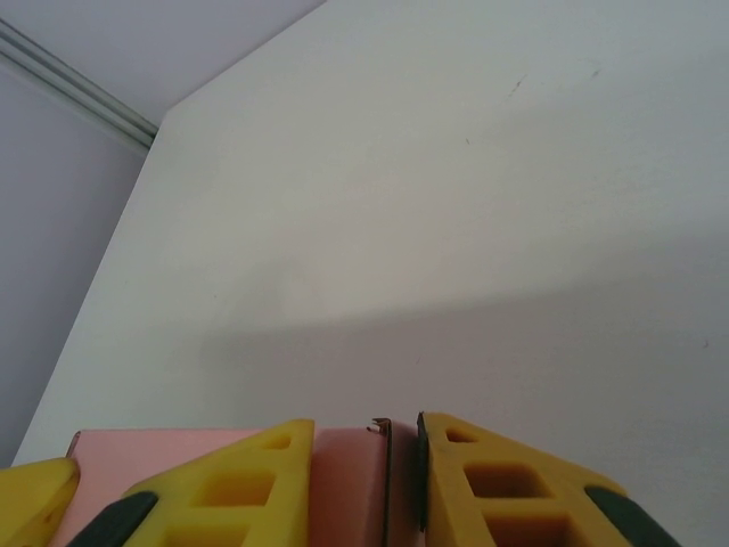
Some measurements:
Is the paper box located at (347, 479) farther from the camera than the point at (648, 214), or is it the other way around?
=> The point at (648, 214)
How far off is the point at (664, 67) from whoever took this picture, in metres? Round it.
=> 0.19 metres
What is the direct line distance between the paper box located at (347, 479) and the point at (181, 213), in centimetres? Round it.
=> 42 centimetres
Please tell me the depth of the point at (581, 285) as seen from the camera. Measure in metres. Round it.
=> 0.17 metres
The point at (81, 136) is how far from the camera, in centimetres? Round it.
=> 62 centimetres
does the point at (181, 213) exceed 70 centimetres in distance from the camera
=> No
